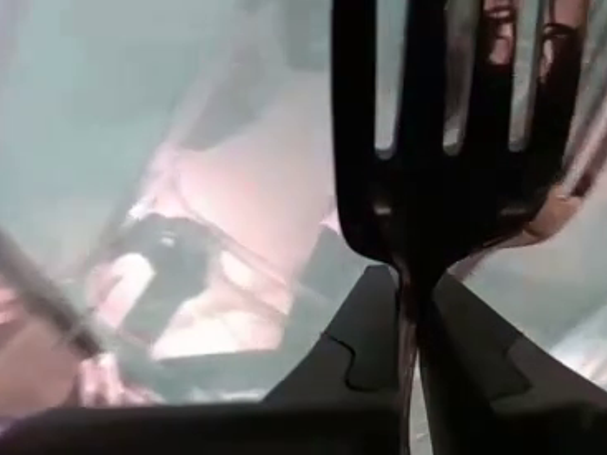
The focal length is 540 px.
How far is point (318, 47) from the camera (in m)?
0.152
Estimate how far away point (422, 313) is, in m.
0.087
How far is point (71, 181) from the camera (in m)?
0.190
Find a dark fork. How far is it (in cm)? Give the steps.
Location: (435, 202)
Opposite edges: (335, 160), (563, 167)
Size in pixels = √((563 − 335)² + (167 − 160)²) = 228 px
Physical size ≈ 3.7 cm
Distance = focal length × physical size / size in pixels = 540 × 3.7 / 228 = 8.8 cm
